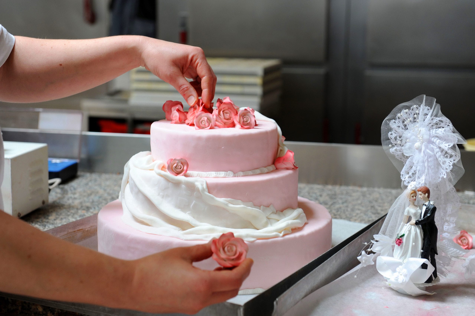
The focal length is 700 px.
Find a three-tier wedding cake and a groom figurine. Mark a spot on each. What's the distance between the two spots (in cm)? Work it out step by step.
Three-tier wedding cake: pixel (217, 193), depth ≈ 88.2 cm
Groom figurine: pixel (428, 230), depth ≈ 83.5 cm
Offset in the image plane ≈ 25.7 cm
Depth offset = 88.2 - 83.5 = 4.7 cm
Straight-line distance = √(offset in the image plane² + depth offset²) = √(25.7² + 4.7²) = 26.1 cm
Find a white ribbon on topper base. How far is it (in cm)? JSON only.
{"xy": [405, 274], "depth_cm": 82.8}
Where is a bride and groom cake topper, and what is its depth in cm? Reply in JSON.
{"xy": [418, 231], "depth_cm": 83.5}
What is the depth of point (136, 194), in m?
0.93
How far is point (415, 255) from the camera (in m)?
0.83
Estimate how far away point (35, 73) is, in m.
0.98
